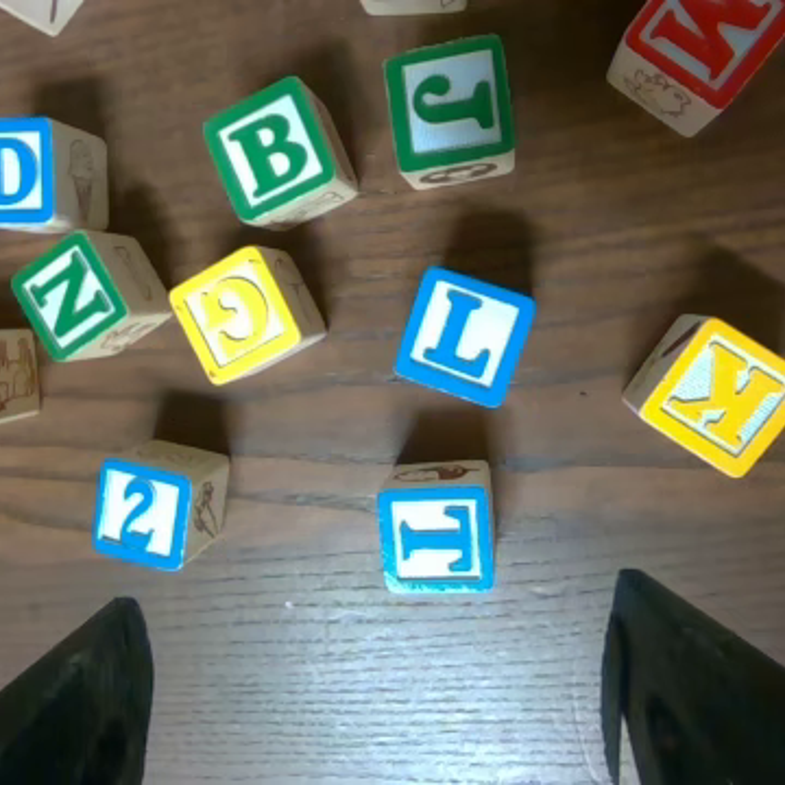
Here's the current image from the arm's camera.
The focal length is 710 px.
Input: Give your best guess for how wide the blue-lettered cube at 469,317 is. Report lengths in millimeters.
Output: 29 millimeters.
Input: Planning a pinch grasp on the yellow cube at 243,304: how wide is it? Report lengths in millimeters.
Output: 36 millimeters.
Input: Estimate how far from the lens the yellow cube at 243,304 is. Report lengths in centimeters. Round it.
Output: 20 centimeters.
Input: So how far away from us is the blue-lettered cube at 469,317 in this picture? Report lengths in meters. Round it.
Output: 0.18 meters.
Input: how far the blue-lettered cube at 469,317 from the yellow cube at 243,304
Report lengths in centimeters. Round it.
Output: 6 centimeters.
